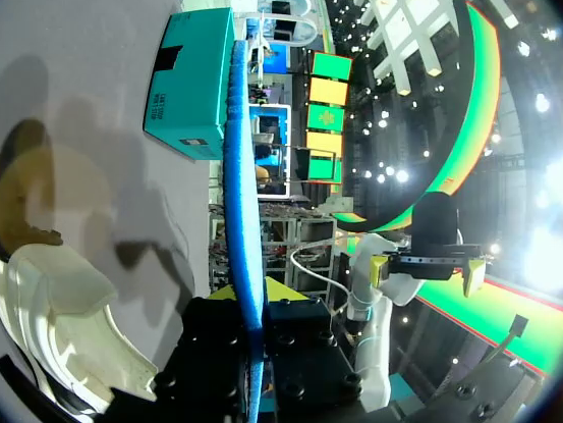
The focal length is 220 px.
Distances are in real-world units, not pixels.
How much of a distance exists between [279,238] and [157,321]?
85.11 inches

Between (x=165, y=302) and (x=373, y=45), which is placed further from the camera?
(x=373, y=45)

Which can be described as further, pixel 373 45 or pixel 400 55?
pixel 373 45

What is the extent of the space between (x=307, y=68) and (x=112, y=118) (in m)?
7.393

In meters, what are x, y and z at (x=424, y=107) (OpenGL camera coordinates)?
(3.399, 2.347, -3.801)

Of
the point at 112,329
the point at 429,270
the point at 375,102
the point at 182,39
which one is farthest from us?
the point at 375,102

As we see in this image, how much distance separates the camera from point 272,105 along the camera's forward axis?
6.267 m

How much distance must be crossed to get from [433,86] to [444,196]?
17.498 feet

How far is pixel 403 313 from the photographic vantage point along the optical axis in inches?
168.45

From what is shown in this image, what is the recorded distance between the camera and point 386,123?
16.963 feet

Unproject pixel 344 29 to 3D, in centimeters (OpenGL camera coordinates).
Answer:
(232.6, 617.3, -518.4)

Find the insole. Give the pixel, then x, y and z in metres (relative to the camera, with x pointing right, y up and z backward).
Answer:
(238,181), at (-0.011, 0.008, -0.057)

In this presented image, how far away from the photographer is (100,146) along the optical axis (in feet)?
0.643

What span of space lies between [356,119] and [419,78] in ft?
9.141

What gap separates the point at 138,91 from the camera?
10.34 inches

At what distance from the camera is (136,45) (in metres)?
0.210

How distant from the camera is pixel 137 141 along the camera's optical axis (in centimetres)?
29.4

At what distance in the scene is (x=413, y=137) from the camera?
168.38 inches
